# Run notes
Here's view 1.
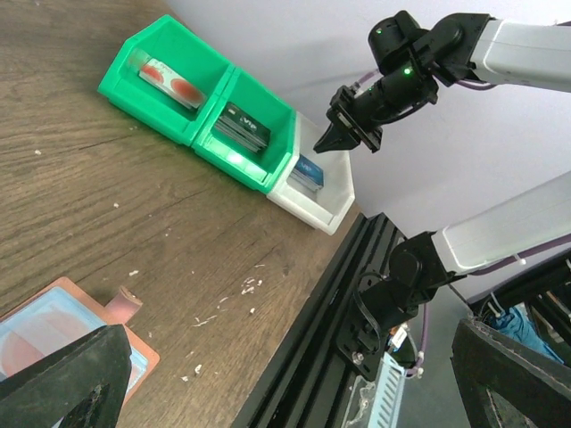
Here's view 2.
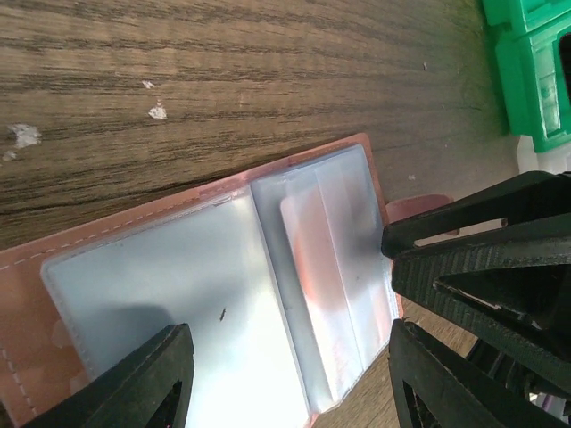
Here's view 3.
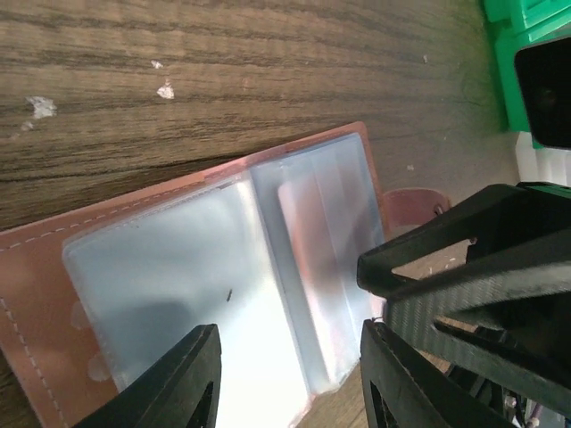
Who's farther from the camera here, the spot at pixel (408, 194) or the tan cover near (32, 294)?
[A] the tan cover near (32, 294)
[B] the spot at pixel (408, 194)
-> [B]
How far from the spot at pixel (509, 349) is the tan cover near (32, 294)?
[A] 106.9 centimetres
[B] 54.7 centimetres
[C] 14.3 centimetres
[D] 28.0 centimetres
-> [C]
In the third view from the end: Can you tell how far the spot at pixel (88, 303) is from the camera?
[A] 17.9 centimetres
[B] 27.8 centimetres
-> [B]
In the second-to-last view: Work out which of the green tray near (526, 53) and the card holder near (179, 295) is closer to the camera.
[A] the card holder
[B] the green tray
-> [A]
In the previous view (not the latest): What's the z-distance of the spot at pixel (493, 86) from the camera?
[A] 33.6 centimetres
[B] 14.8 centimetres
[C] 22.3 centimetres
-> [A]
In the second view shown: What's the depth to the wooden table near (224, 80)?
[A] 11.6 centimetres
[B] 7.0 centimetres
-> [A]
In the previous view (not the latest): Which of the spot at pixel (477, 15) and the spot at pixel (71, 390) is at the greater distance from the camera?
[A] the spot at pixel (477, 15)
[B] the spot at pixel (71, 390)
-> [A]
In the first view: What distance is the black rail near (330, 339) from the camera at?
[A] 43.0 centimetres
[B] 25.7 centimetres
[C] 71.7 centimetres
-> [A]
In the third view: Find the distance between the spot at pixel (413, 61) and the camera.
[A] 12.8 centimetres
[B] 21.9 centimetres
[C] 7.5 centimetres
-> [B]
